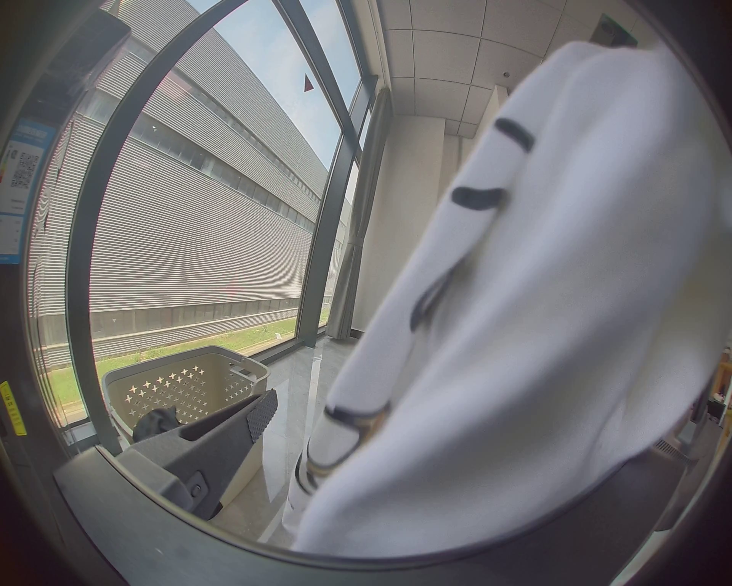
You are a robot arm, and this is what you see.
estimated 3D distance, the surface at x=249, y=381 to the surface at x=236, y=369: 51 mm
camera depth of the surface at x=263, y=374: 356 mm
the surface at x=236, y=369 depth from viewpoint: 367 mm
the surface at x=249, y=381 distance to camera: 346 mm
